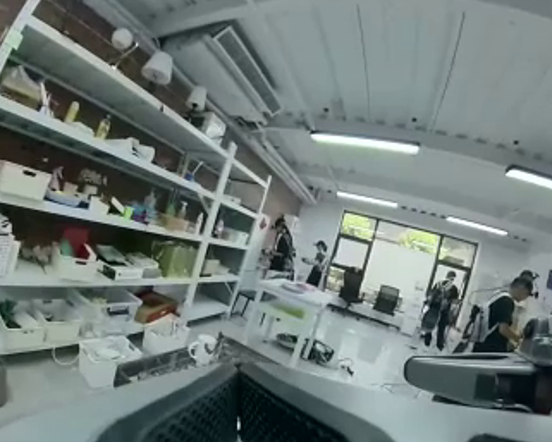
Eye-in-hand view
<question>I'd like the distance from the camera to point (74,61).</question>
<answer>1.07 m.</answer>
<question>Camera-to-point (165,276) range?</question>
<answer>2.05 m.</answer>
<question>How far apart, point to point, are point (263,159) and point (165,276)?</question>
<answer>2.89 m.</answer>
